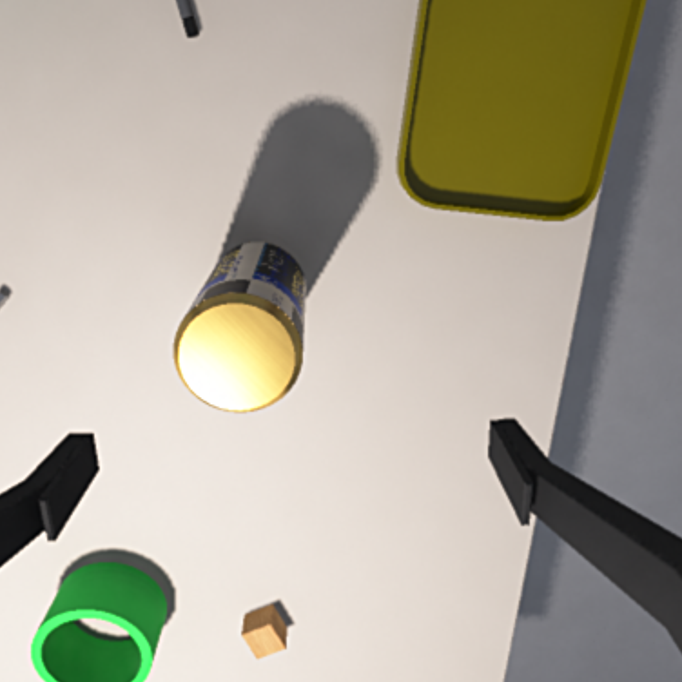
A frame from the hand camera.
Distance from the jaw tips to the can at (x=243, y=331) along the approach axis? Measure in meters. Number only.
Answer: 0.132
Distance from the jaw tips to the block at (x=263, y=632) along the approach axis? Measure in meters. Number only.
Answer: 0.237
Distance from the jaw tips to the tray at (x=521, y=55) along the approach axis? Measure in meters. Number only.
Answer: 0.251
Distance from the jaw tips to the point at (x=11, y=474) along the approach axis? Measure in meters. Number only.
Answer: 0.255
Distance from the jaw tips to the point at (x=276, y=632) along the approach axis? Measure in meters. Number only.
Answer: 0.238
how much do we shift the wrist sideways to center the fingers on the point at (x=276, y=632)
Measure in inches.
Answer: left by 1.2
